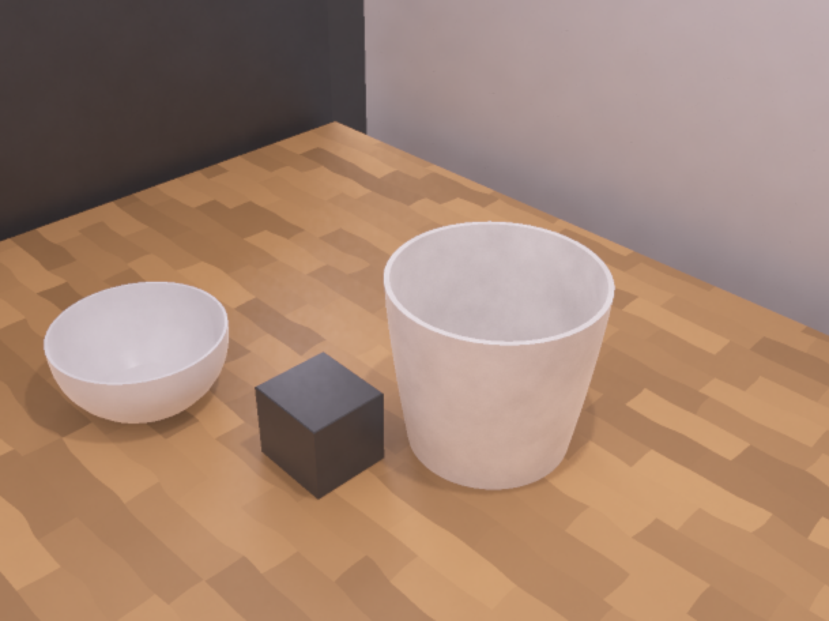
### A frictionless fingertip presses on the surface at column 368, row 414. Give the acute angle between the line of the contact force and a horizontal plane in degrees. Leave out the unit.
0

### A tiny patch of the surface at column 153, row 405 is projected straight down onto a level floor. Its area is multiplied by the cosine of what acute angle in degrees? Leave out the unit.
74

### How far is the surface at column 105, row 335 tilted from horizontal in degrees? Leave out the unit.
63

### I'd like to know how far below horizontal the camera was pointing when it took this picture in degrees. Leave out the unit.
34

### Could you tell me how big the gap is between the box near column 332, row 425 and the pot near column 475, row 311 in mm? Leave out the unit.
14

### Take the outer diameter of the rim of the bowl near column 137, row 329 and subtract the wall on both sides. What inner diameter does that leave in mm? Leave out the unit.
137

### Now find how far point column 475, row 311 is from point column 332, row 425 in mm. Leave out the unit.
174

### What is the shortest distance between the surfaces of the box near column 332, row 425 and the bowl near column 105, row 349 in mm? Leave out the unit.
56

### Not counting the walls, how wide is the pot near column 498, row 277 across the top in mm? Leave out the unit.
158

